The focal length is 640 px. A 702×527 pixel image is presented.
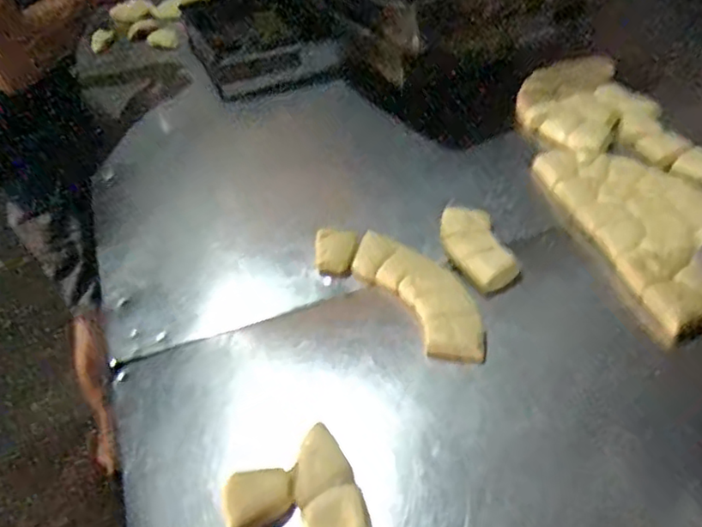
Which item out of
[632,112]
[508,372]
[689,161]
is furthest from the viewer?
[632,112]

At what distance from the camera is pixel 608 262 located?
2.351 ft

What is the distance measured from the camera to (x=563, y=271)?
71.9 centimetres

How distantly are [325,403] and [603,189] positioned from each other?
466 millimetres

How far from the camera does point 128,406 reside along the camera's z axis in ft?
2.11

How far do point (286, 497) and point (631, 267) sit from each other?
1.445 ft

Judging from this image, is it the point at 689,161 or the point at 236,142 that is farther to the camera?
the point at 236,142

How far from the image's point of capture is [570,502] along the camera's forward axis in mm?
524

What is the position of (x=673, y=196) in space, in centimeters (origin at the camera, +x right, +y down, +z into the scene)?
(40.7, -8.5, 80.8)

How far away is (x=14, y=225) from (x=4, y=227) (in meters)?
0.03

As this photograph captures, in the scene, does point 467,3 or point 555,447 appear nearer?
point 555,447

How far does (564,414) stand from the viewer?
22.93 inches

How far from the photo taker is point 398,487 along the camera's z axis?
53.9 centimetres

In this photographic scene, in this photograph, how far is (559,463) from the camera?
54.9 cm

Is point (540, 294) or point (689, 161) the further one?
point (689, 161)

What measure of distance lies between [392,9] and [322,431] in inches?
23.28

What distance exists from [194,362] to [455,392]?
0.27 metres

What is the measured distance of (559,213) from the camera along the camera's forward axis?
31.64 inches

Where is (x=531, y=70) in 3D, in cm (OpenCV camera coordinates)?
(28.6, -30.5, 101.3)

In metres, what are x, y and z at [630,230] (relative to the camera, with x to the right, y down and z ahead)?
(0.322, -0.038, 0.739)

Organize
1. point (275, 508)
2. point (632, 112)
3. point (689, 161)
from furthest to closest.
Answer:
1. point (632, 112)
2. point (689, 161)
3. point (275, 508)

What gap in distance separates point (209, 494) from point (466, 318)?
0.31 metres

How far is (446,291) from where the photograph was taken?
70.1 cm
